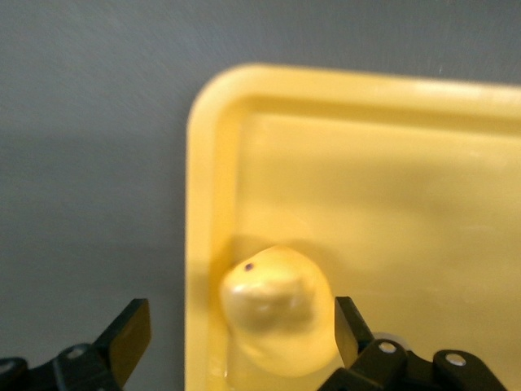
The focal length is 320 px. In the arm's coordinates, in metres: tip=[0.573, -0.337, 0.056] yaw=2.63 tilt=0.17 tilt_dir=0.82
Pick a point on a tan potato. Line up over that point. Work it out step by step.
Tan potato: at (278, 314)
Where the gripper would land: (246, 298)
Offset right in the picture ≈ 0.018 m
Offset up in the picture ≈ -0.007 m
Picture right, in the arm's axes = (cos(yaw), sin(yaw)) = (cos(2.63), sin(2.63)) = (-0.872, 0.490)
Picture up, in the arm's axes = (-sin(yaw), cos(yaw)) = (-0.490, -0.872)
Move = offset right × picture right + offset up × picture up = 0.018 × (-0.872, 0.490) + (-0.007) × (-0.490, -0.872) = (-0.012, 0.015) m
New position = tip + move = (0.573, -0.337) + (-0.012, 0.015) = (0.561, -0.322) m
Length of the move = √((-0.012)² + 0.015²) = 0.019 m
Lined up already (within 0.02 m)? 0.019 < 0.02, so yes
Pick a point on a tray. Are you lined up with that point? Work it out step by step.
Tray: at (391, 204)
Where the gripper would land: (246, 298)
Offset right in the picture ≈ 0.091 m
Offset up in the picture ≈ 0.046 m
Picture right, in the arm's axes = (cos(yaw), sin(yaw)) = (cos(2.63), sin(2.63)) = (-0.872, 0.490)
Picture up, in the arm's axes = (-sin(yaw), cos(yaw)) = (-0.490, -0.872)
Move = offset right × picture right + offset up × picture up = 0.091 × (-0.872, 0.490) + 0.046 × (-0.490, -0.872) = (-0.102, 0.004) m
New position = tip + move = (0.573, -0.337) + (-0.102, 0.004) = (0.471, -0.333) m
Length of the move = √((-0.102)² + 0.004²) = 0.102 m
Lined up (within 0.02 m)? 0.102 ≥ 0.02, so no
